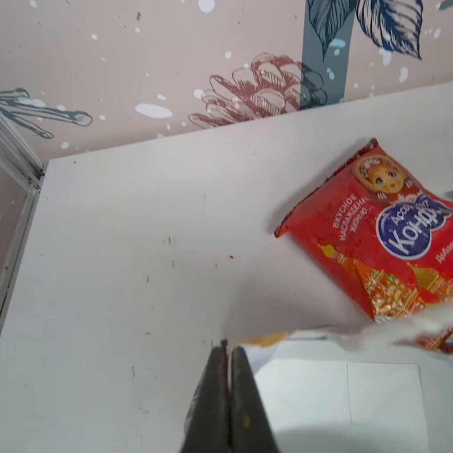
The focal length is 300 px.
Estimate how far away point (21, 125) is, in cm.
54.5
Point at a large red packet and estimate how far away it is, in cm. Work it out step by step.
Position in the image: (408, 250)
Edge pixels: (353, 299), (439, 199)
Size in the image = √((439 − 353)² + (299 − 199)²) = 132 px
Actual size ≈ 16.4 cm
Distance = focal length × actual size / size in the image = 300 × 16.4 / 132 = 37.3 cm
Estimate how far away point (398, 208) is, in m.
0.372
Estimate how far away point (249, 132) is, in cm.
56.8
